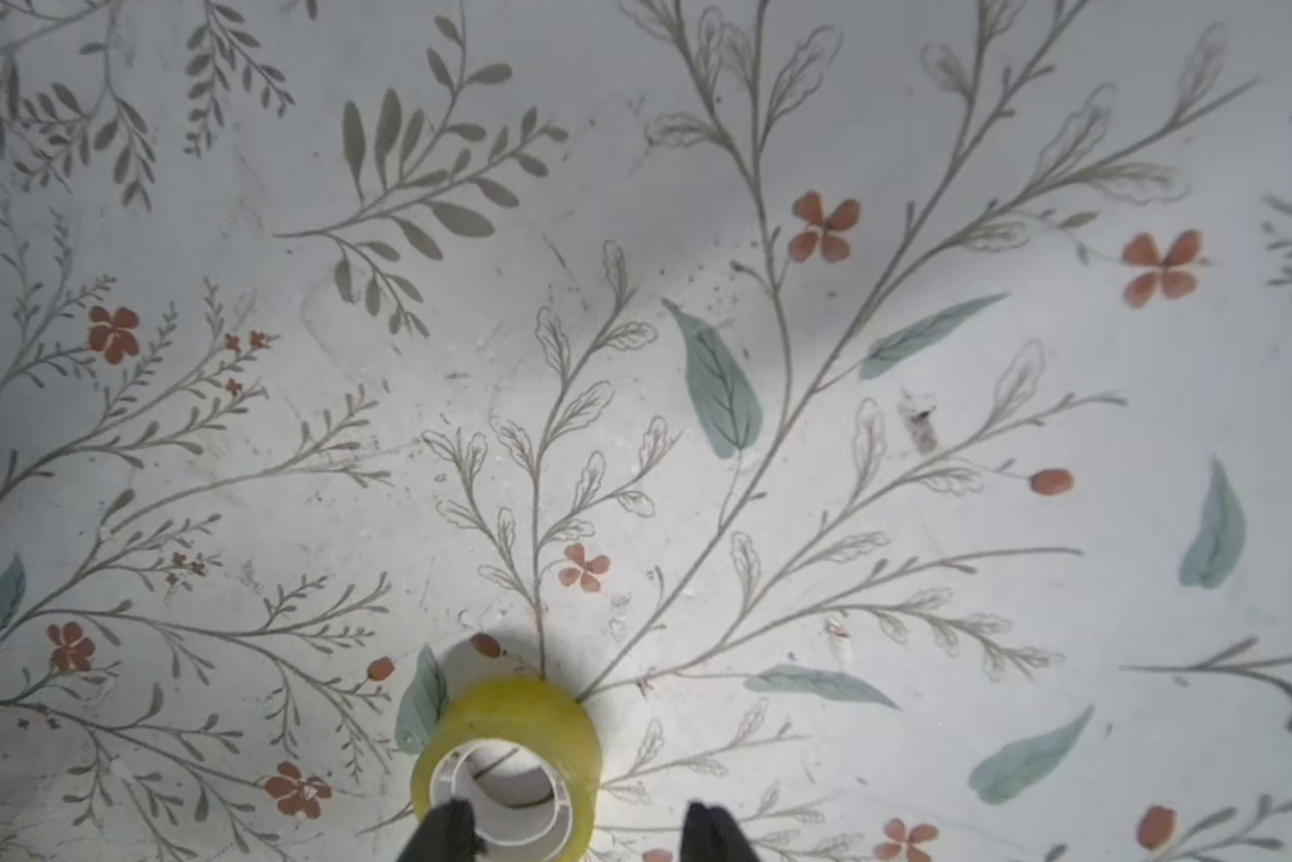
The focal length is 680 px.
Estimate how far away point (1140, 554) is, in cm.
14.4
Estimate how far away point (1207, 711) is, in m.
0.150
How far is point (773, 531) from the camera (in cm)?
15.5
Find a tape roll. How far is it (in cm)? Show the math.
Pixel: (522, 716)
Edge pixels: (446, 708), (585, 849)
Size in the image = √((585 - 446)² + (849 - 708)²) = 198 px
Real size ≈ 4.6 cm
Distance = focal length × real size / size in the image = 680 × 4.6 / 198 = 15.8 cm
